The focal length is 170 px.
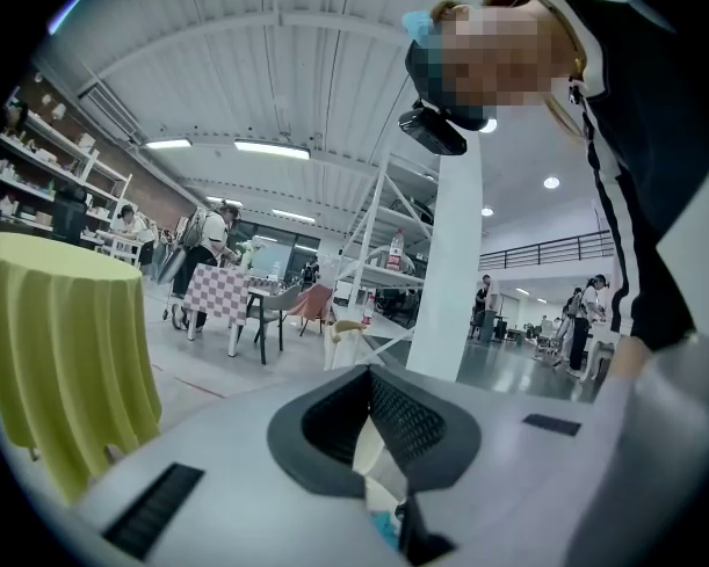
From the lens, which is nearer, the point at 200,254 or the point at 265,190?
the point at 200,254

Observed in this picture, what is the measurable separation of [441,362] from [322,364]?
1.283 metres

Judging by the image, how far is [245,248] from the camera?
1.555 m

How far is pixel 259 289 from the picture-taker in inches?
64.72

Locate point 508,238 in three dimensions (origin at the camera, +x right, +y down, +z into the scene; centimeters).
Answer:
(625.0, -185.1, 556.6)

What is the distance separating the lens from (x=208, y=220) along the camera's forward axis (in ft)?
4.793

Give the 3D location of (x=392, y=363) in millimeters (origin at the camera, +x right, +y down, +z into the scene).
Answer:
(388, 827, 1686)

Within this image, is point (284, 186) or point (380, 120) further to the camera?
point (284, 186)

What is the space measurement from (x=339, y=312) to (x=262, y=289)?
85.9 centimetres

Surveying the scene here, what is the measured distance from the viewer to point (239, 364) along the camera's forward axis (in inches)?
51.06

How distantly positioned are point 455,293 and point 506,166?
5420 mm

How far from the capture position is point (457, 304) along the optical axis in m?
0.923

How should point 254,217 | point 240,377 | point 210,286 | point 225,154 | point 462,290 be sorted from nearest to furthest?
point 462,290 → point 240,377 → point 210,286 → point 225,154 → point 254,217

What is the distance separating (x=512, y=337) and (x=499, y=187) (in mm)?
5208

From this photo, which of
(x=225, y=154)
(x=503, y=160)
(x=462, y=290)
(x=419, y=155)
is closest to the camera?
(x=462, y=290)

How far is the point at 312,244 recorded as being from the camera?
5.180m

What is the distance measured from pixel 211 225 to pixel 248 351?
1.334 metres

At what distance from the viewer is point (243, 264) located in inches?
57.21

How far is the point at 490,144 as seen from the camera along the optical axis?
2.927m

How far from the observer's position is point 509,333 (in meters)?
4.888

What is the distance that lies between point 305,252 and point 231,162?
304.1cm

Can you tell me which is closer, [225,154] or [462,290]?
[462,290]

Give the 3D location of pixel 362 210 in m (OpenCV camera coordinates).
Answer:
(0.096, -0.914, 2.089)
